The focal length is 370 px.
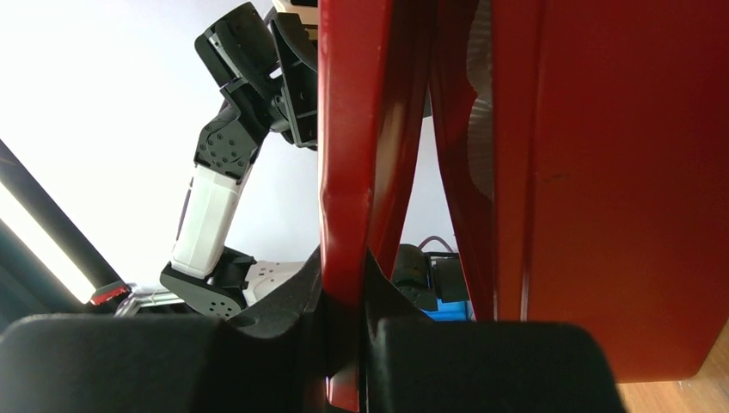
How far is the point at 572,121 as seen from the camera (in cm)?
7.1

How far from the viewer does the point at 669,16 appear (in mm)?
60

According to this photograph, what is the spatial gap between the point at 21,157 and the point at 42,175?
0.169 feet

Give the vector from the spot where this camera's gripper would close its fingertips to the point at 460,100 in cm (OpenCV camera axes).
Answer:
(7.2, -8.9, 9.6)

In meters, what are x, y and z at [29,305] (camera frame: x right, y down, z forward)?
(-1.705, 0.522, 1.886)

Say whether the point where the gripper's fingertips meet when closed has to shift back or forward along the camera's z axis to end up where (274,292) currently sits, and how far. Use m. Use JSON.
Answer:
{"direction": "back", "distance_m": 0.057}

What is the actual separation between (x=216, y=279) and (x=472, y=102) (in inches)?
16.83

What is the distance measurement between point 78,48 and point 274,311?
2.738ft

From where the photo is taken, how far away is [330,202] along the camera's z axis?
82mm

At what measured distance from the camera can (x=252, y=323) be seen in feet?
0.236

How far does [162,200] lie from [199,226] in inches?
18.13

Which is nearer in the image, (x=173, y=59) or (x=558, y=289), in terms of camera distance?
(x=558, y=289)

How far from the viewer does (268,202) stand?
2.773ft

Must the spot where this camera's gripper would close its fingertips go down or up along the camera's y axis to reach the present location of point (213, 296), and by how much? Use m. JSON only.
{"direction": "down", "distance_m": 0.107}

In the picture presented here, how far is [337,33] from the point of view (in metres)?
0.065

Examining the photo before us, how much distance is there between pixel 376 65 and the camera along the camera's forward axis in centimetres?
6.7

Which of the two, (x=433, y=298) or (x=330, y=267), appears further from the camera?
(x=433, y=298)

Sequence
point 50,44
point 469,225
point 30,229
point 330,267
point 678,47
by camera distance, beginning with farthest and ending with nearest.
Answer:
1. point 30,229
2. point 50,44
3. point 469,225
4. point 330,267
5. point 678,47

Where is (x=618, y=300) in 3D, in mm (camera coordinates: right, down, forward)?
(68, 25, 97)

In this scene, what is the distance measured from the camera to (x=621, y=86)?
2.63 inches

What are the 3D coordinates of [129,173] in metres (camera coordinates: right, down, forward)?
(-0.512, -0.069, 0.811)

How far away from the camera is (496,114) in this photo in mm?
73

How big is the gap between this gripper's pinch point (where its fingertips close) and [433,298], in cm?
38.0

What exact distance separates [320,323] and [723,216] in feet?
0.300

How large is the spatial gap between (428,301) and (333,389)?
0.426 metres

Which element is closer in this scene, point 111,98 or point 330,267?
point 330,267

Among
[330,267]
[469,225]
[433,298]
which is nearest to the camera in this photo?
[330,267]
